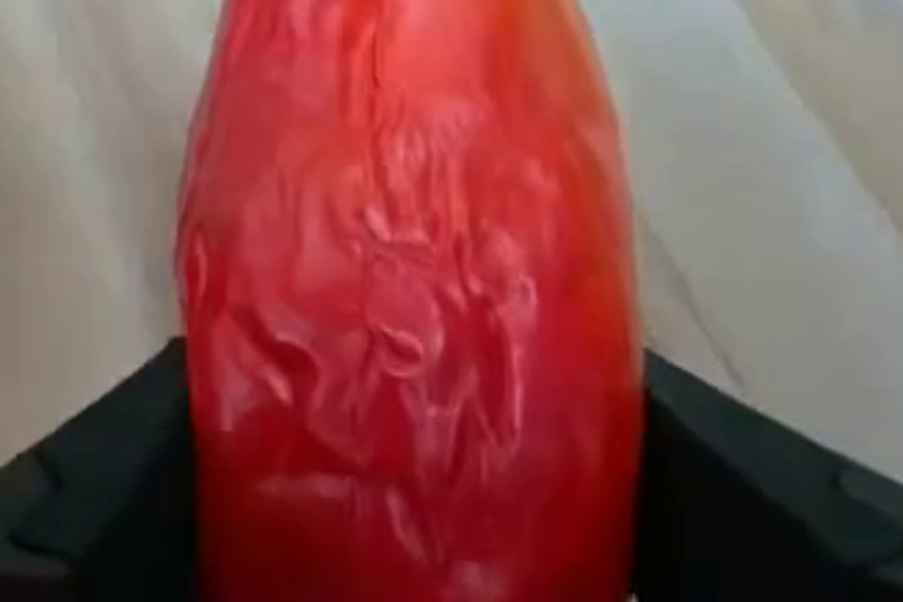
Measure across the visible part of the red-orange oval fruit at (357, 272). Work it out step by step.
Real size ≈ 4.4 cm
Opposite edges: (181, 280), (630, 261)
Size in pixels = √((630 − 181)² + (280 − 261)²) = 449 px
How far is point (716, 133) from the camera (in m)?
0.169
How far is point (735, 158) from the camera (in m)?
0.167
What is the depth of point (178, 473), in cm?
8.2
